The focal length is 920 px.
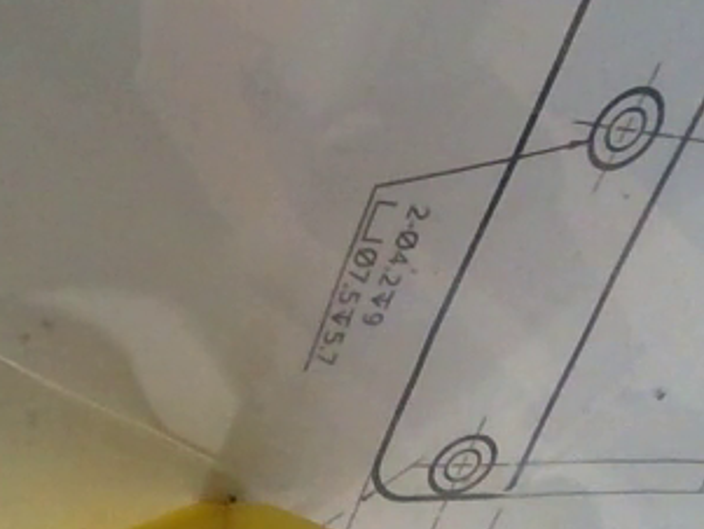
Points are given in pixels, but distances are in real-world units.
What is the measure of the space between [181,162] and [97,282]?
12 mm

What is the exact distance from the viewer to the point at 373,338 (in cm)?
8.7

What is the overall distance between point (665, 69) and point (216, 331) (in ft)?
0.156

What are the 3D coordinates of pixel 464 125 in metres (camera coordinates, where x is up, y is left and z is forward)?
(0.012, -0.009, 0.079)

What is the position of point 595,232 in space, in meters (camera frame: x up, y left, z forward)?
(0.003, -0.023, 0.093)

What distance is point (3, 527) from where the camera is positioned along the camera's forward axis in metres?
0.079

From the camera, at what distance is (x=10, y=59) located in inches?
2.33

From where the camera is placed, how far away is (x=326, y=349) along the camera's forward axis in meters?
0.085

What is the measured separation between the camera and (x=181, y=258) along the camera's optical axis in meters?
0.072

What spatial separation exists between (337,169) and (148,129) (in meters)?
0.017

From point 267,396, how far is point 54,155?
32 millimetres

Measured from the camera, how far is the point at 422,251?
0.275 ft

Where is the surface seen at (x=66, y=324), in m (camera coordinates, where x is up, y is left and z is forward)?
(-0.005, 0.023, 0.071)

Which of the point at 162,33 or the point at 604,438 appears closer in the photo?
the point at 162,33

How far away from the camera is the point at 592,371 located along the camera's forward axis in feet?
0.342

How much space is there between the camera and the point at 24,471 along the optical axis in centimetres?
7.7

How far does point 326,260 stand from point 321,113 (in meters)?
0.014

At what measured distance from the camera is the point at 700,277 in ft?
0.368
